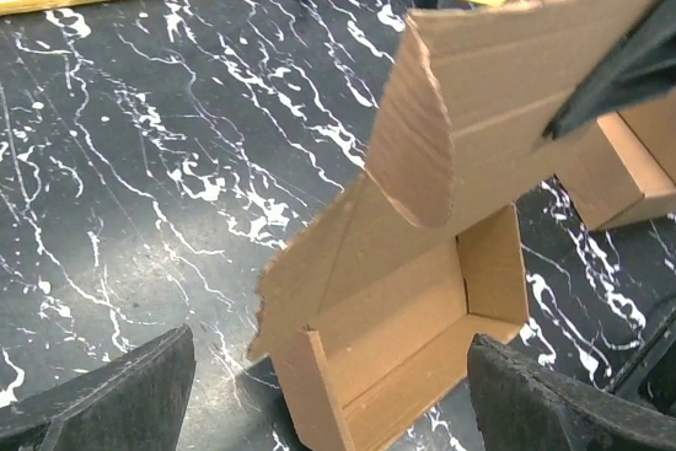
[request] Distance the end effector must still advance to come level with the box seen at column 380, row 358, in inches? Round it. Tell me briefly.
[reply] 4 in.
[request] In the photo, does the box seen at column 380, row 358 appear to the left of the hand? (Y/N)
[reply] N
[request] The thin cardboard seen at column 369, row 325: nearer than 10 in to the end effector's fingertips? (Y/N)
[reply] Y
